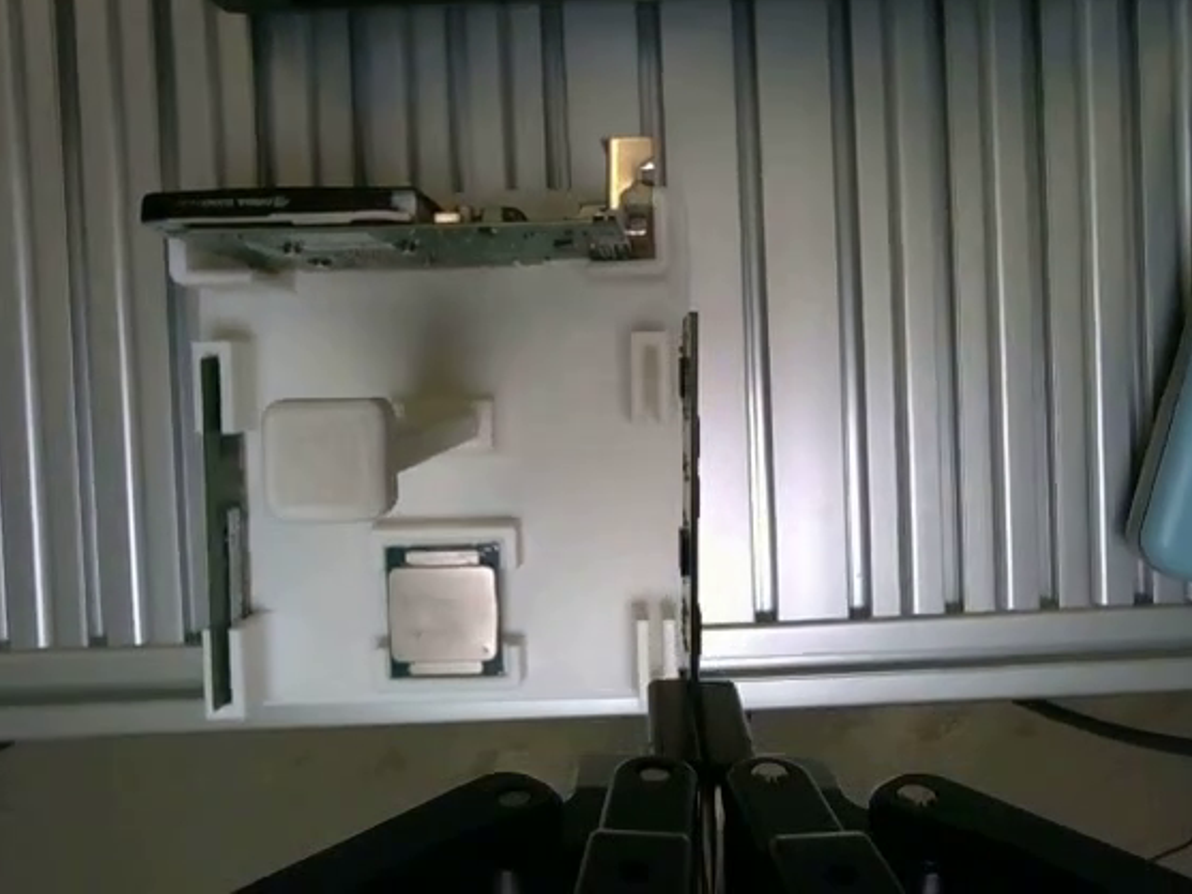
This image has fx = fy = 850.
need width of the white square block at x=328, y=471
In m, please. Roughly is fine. 0.03 metres
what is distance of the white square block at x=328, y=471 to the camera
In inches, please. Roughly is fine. 8 inches
